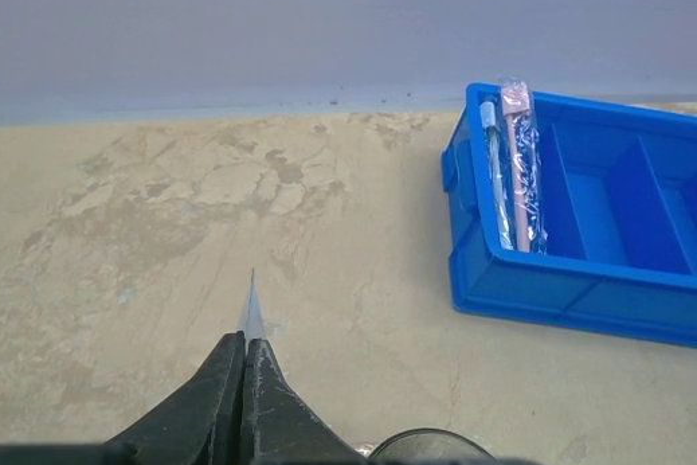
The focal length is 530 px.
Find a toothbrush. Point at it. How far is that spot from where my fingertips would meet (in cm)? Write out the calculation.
Where the fingertips would meet: at (246, 354), depth ≈ 14.8 cm
Toothbrush: at (513, 94), depth ≈ 45.1 cm
Forward = object depth − fingertip depth = 45.1 − 14.8 = 30.3 cm
Right of the fingertips ≈ 21.5 cm
Down from the fingertips ≈ -17.4 cm
Distance = √(forward² + right² + down²) = √(30.3² + 21.5² + (-17.4)²) = 41.0 cm
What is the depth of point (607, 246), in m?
0.482
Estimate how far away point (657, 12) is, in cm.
56.7
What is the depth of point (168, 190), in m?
0.480
